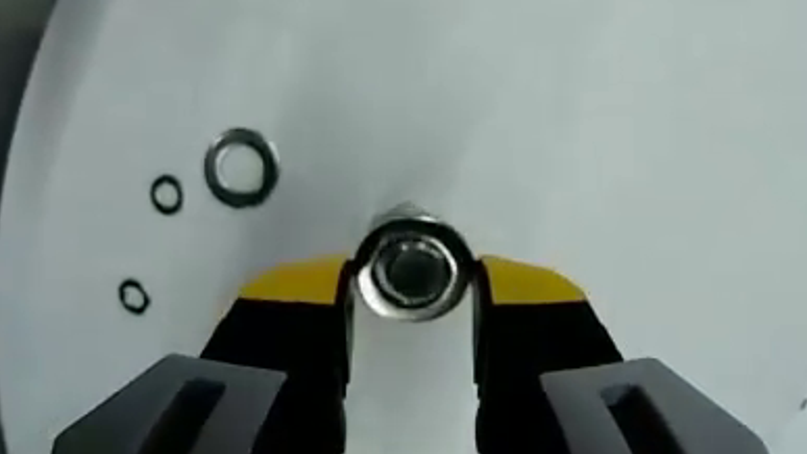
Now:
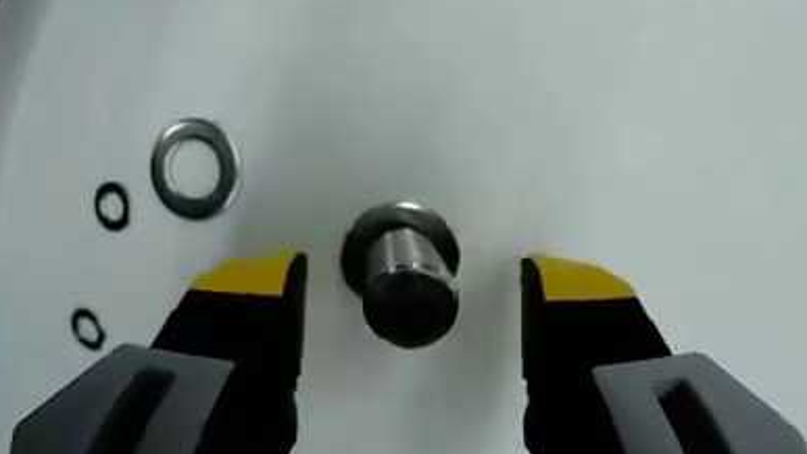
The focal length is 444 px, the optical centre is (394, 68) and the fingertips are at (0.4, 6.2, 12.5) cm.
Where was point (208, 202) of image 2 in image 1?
[253, 195]
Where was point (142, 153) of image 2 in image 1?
[196, 152]
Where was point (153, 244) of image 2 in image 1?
[202, 227]
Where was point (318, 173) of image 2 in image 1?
[345, 176]
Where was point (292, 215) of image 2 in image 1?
[324, 208]
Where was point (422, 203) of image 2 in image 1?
[433, 208]
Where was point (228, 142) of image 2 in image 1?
[271, 149]
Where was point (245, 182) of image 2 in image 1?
[284, 179]
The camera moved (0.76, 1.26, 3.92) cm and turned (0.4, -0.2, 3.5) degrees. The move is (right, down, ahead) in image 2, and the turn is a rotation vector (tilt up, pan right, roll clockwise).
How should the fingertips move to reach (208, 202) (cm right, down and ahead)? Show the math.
In image 1: (253, 195)
Lens distortion: too large to triangulate
Depth ≈ 13.9 cm
Right of the camera ≈ -6.4 cm
Down from the camera ≈ 4.7 cm
Offset = (right, down, depth) - fingertips = (-6.4, 4.7, 13.9) - (0.4, 6.2, 12.5) = (-6.8, -1.5, 1.4) cm
Between the fingers? no
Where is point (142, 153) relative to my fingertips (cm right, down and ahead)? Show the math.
In image 1: (196, 152)
Lens distortion: too large to triangulate
Depth ≈ 14.2 cm
Right of the camera ≈ -9.2 cm
Down from the camera ≈ 3.1 cm
Offset = (right, down, depth) - fingertips = (-9.2, 3.1, 14.2) - (0.4, 6.2, 12.5) = (-9.6, -3.1, 1.7) cm
Between the fingers? no
